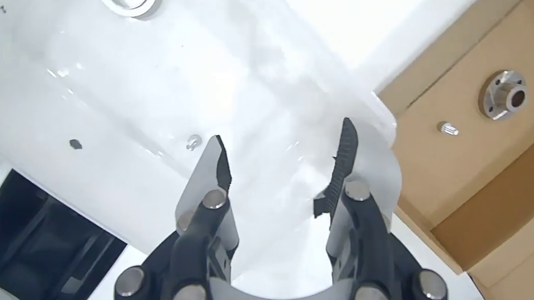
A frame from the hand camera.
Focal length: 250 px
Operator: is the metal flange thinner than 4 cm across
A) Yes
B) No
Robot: B)
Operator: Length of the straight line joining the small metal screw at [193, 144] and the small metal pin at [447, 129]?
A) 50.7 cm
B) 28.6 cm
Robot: B)
